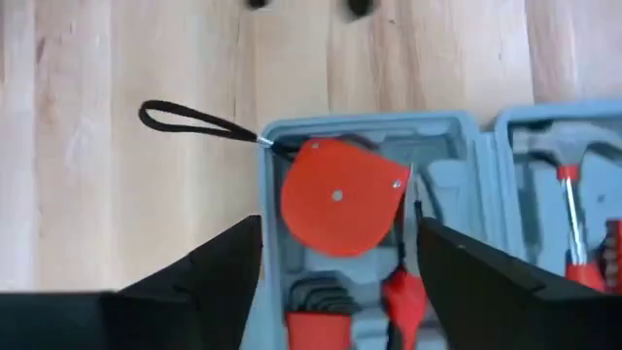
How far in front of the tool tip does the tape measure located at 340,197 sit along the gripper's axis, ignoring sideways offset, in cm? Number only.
5.2

